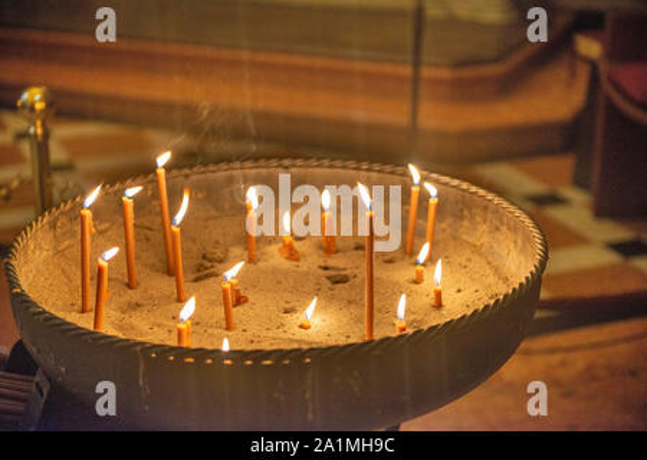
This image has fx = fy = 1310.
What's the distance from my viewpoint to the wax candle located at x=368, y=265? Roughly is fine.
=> roughly 4 ft
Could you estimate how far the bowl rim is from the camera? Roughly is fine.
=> roughly 4 ft
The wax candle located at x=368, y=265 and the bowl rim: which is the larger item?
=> the bowl rim
